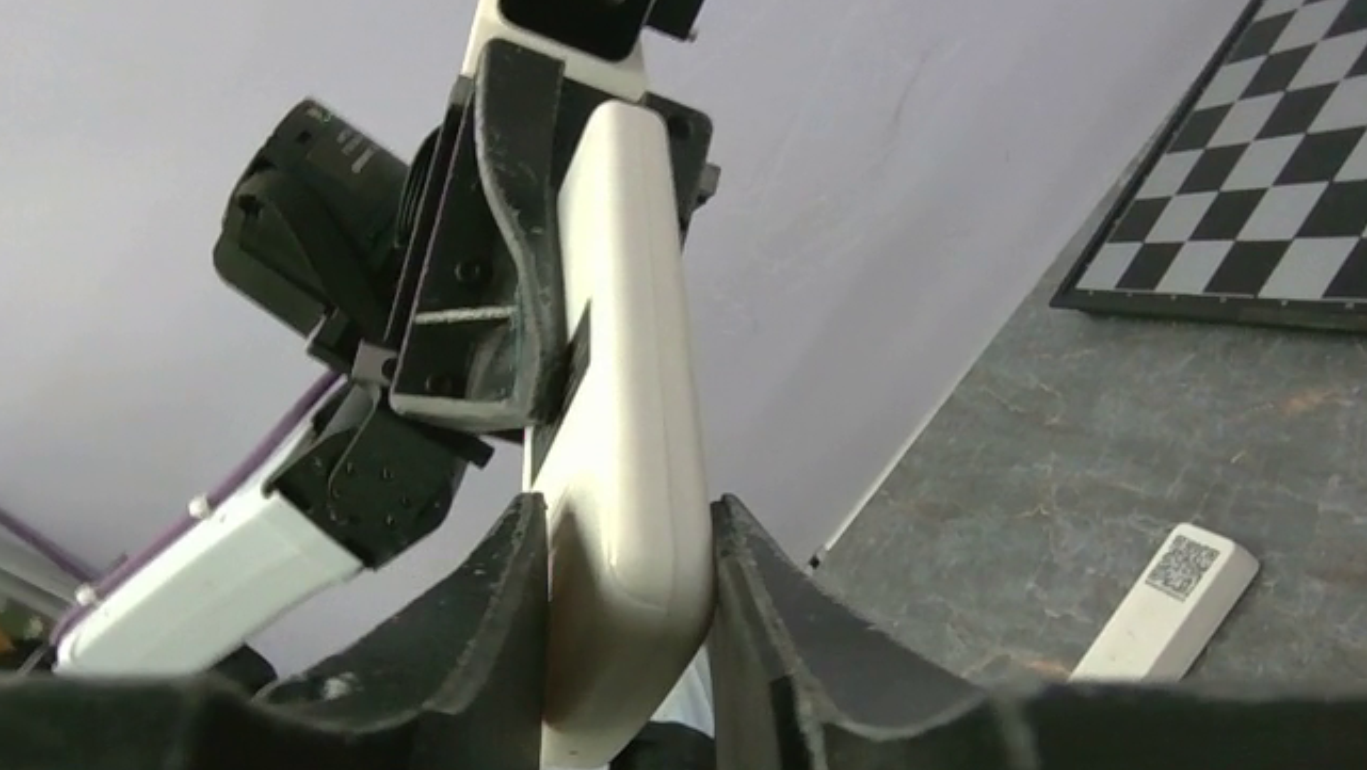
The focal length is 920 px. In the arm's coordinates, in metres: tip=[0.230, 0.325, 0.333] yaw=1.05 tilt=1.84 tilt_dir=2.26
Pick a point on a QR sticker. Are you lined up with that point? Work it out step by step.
QR sticker: pixel (1176, 574)
Where the gripper would land if it went straight down: (631, 511)
Offset right in the picture: about 0.017 m
Offset up in the picture: about 0.222 m, ignoring height (the point only appears below the landing spot because of the viewpoint)
Picture right, in the arm's axes = (cos(yaw), sin(yaw)) = (cos(1.05), sin(1.05)) = (0.498, 0.867)
Picture up, in the arm's axes = (-sin(yaw), cos(yaw)) = (-0.867, 0.498)
Move = offset right * picture right + offset up * picture up = 0.017 * (0.498, 0.867) + 0.222 * (-0.867, 0.498) = (-0.184, 0.125) m
Goal = tip + move = (0.230, 0.325) + (-0.184, 0.125) = (0.046, 0.450) m
Distance to move = sqrt((-0.184)^2 + 0.125^2) = 0.222 m
Lined up (within 0.02 m)? 0.222 >= 0.02, so no
